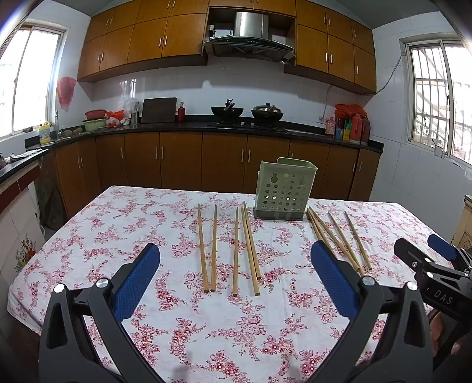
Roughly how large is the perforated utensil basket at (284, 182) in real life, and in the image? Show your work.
Physical span ≈ 15.5 cm
Edge pixels: (281, 219), (289, 158)
Span in pixels = √((289 − 281)² + (219 − 158)²) = 62 px
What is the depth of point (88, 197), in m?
1.359
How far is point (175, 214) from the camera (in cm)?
42.7
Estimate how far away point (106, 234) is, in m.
0.312
